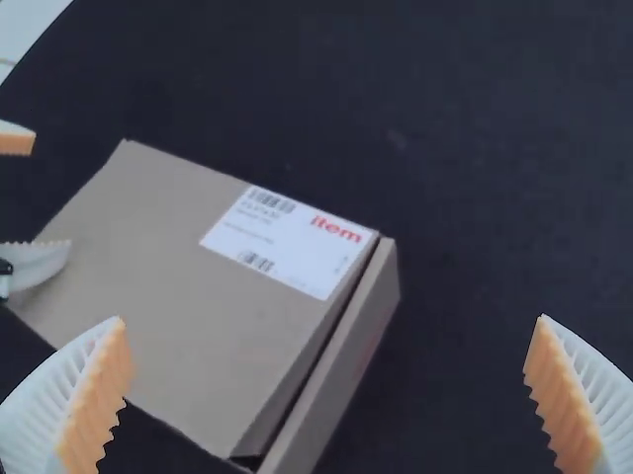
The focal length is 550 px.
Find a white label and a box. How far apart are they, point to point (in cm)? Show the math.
White label: at (302, 246), depth ≈ 25.8 cm
Box: at (255, 298), depth ≈ 25.1 cm
Offset in the image plane ≈ 3.2 cm
Depth offset = 25.8 - 25.1 = 0.7 cm
Total distance = sqrt(offset in the image plane^2 + depth offset^2) = sqrt(3.2^2 + 0.7^2) = 3.3 cm
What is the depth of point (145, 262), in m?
0.273
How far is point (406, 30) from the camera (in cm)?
43.3
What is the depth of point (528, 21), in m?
0.420
